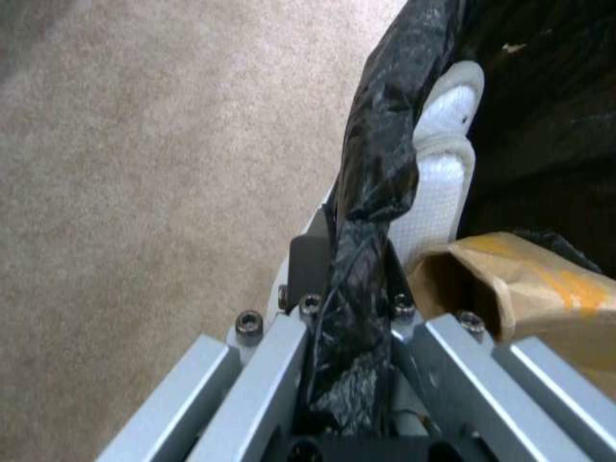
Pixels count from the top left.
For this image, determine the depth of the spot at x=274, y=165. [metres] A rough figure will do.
0.55
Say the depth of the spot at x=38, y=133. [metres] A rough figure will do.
0.46
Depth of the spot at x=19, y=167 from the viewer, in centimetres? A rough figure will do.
44
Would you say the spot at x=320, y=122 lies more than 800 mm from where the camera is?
no
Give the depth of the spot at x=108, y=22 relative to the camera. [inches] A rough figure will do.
23
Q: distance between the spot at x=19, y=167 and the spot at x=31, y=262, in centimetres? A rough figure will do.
12
